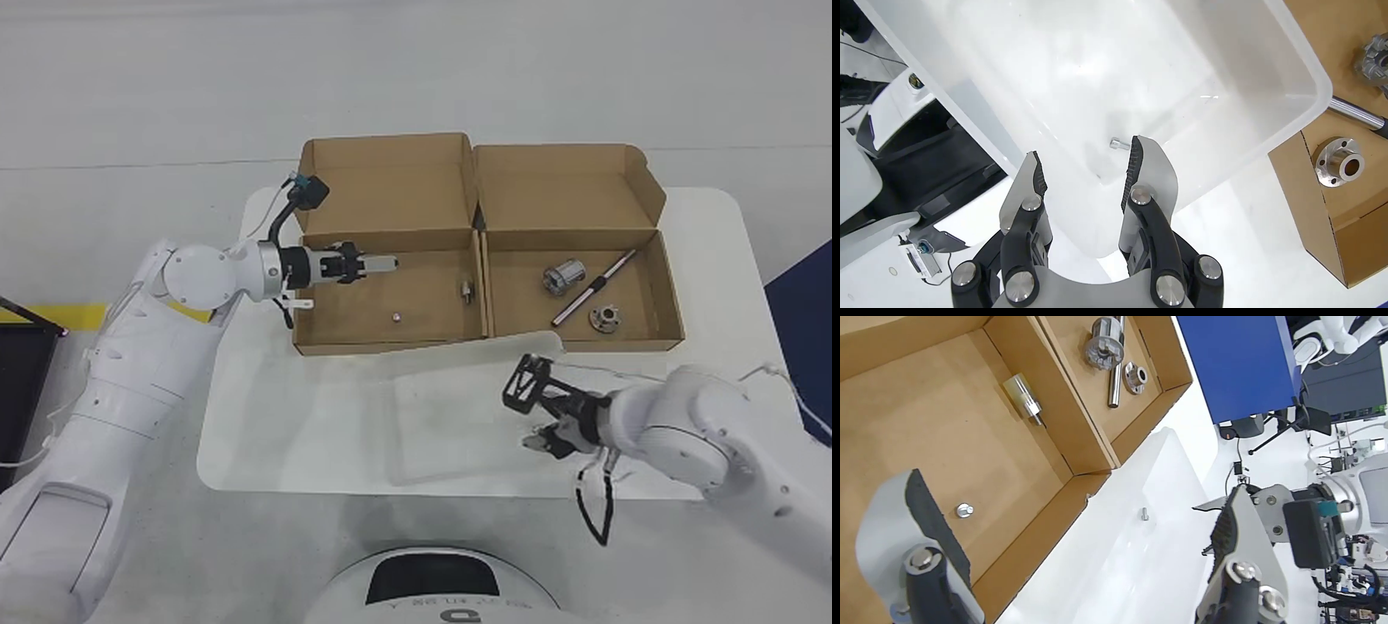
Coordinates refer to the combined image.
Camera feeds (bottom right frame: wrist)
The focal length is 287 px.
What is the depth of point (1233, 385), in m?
0.979
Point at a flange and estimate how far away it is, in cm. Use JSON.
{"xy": [1137, 376], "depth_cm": 49.0}
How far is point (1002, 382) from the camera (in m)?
0.316
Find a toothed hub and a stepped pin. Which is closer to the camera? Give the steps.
Toothed hub: at (1102, 344), depth: about 39.5 cm
Stepped pin: at (1022, 394), depth: about 30.9 cm
Comparison: 30.9 < 39.5
Closer to the camera: stepped pin
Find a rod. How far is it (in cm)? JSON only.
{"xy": [1115, 388], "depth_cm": 44.8}
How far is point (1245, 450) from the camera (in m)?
2.864
